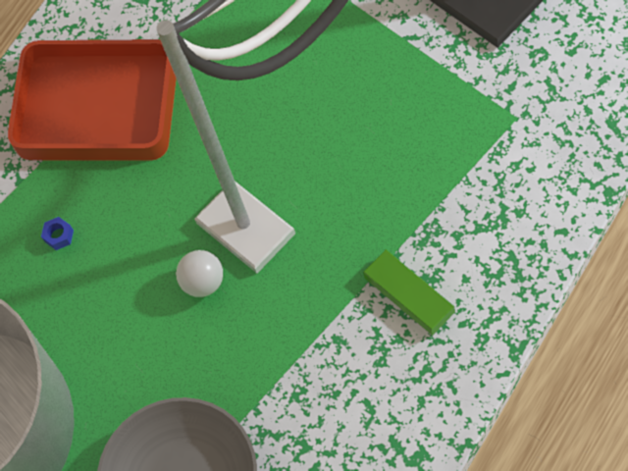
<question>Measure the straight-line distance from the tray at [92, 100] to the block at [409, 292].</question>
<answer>0.38 m.</answer>
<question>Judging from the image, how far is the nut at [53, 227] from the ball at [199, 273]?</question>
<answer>0.17 m.</answer>
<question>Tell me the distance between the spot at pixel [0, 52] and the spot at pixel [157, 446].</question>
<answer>1.10 m.</answer>
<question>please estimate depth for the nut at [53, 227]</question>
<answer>1.50 m.</answer>
